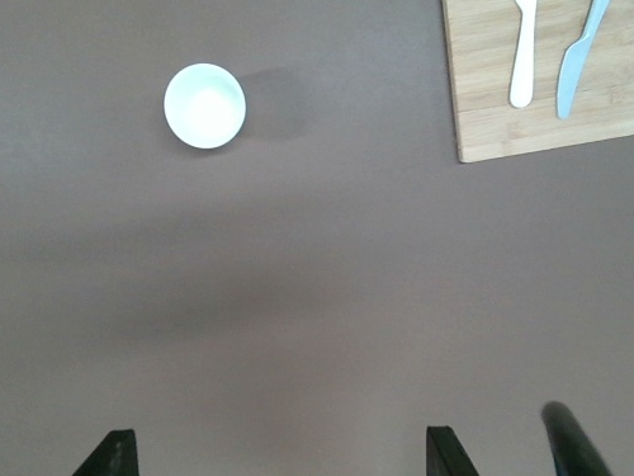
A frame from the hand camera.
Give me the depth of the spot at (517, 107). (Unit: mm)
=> Roughly 530 millimetres.
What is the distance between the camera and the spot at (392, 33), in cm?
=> Looks like 52.4 centimetres.
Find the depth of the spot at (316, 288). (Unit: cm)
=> It's about 58.4 centimetres away.
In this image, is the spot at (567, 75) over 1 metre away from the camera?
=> no
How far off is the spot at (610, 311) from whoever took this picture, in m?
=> Approximately 0.588 metres.
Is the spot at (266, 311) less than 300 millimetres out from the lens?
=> no
